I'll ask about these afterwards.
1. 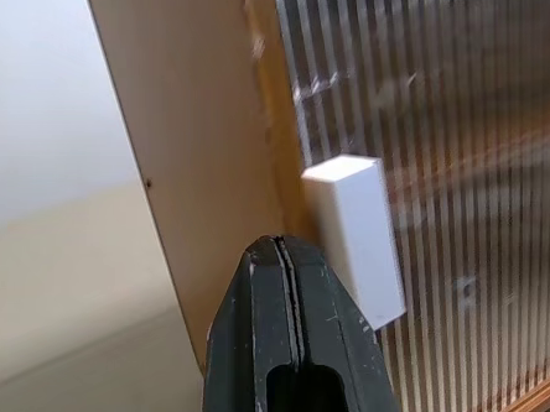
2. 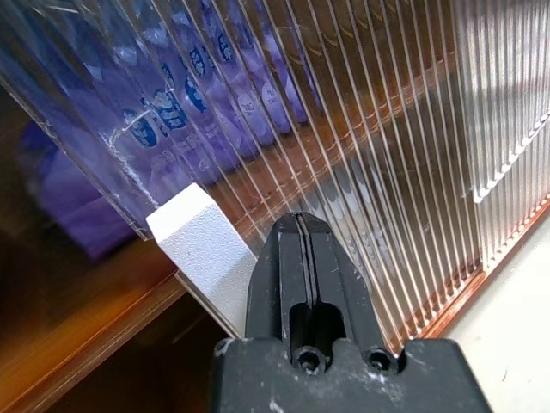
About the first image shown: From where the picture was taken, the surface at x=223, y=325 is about 75 mm away.
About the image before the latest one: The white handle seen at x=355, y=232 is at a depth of 142 mm.
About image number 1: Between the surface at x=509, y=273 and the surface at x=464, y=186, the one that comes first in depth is the surface at x=464, y=186.
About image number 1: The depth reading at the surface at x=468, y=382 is 223 mm.
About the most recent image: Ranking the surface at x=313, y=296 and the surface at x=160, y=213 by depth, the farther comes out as the surface at x=160, y=213.
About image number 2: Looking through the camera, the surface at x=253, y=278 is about 83 mm away.
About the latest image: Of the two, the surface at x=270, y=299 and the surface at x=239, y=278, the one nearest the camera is the surface at x=270, y=299.
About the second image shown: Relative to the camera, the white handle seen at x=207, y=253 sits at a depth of 91 mm.
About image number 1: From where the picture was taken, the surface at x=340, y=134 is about 151 mm away.
